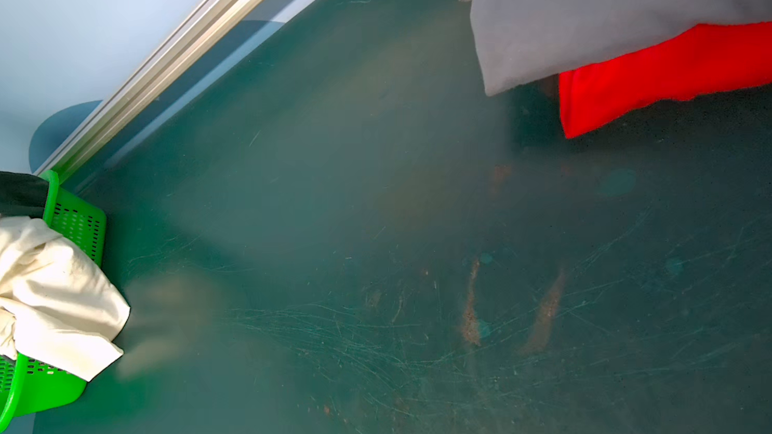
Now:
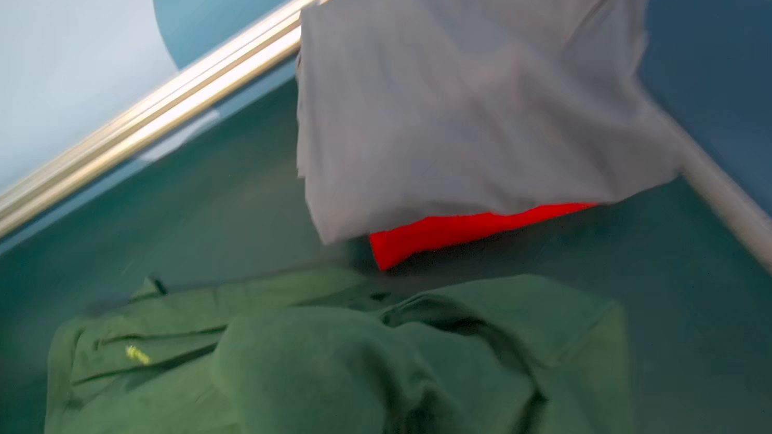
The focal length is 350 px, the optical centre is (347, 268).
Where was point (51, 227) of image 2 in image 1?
[196, 99]
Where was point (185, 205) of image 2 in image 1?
[316, 68]
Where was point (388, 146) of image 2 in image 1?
out of view
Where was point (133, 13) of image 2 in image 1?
out of view
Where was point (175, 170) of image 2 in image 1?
[309, 29]
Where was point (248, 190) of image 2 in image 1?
[388, 44]
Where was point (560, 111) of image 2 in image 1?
out of view
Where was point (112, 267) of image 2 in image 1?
[243, 137]
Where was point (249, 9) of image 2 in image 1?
out of view
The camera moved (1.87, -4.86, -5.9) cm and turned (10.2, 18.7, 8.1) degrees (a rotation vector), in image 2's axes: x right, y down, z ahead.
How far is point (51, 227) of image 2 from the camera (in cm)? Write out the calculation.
In image 1: (196, 99)
Lens distortion: small, but non-square pixels can throw off triangulation
Depth by eye ≈ 50.9 cm
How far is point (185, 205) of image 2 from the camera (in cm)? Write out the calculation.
In image 1: (316, 68)
Lens distortion: small, but non-square pixels can throw off triangulation
Depth by eye ≈ 44.1 cm
